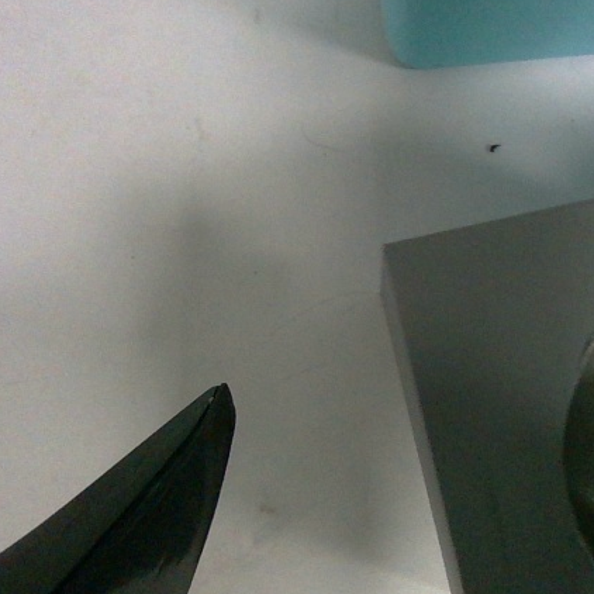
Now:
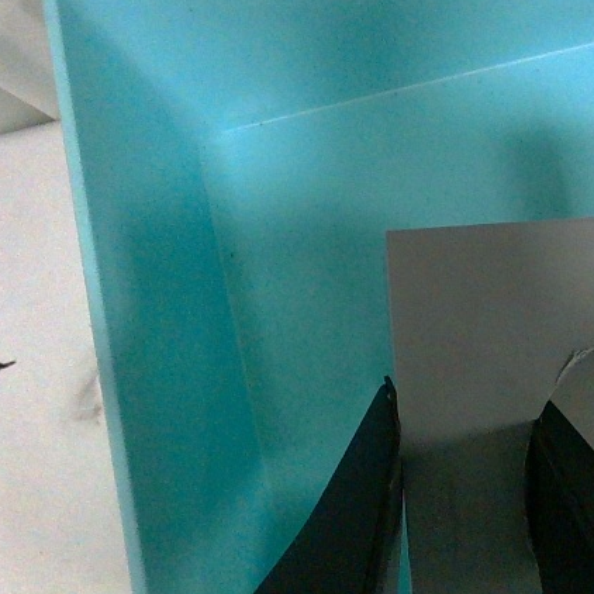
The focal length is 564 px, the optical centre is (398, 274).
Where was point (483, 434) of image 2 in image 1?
moved
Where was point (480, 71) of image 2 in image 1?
out of view
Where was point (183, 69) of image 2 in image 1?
out of view
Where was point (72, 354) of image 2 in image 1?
out of view
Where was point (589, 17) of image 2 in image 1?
out of view
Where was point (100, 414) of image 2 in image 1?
out of view
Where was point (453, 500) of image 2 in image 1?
moved
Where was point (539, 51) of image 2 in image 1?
out of view
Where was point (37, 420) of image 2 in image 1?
out of view
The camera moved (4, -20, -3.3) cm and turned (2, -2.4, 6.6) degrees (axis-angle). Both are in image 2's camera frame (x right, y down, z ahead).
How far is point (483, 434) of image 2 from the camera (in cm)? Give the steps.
Same point in image 1: it moved, so can't triangulate
Depth ≈ 9.0 cm
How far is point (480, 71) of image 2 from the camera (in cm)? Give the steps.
Same point in image 1: out of view, so can't triangulate
Depth ≈ 26.7 cm
